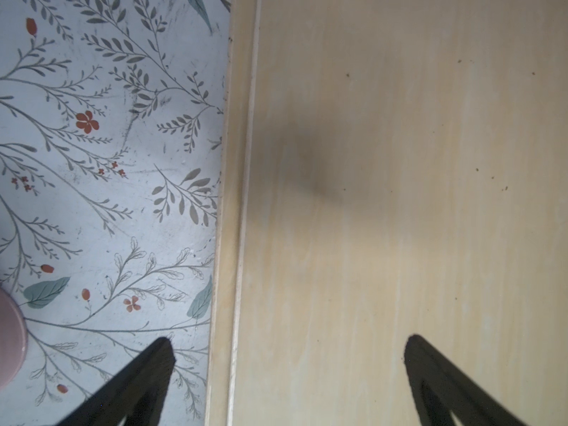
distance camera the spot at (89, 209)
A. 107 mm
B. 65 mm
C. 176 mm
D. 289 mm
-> C
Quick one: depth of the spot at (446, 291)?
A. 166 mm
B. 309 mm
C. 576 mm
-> A
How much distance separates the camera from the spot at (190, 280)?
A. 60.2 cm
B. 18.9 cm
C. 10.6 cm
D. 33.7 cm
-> B
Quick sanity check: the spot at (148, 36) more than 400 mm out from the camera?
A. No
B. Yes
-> A
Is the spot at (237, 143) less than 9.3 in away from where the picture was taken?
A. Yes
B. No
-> A
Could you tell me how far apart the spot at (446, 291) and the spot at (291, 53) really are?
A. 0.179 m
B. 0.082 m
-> A
